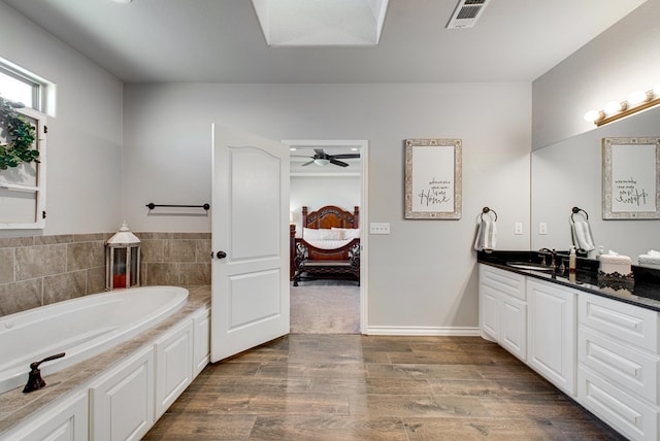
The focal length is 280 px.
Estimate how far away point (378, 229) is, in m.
2.94
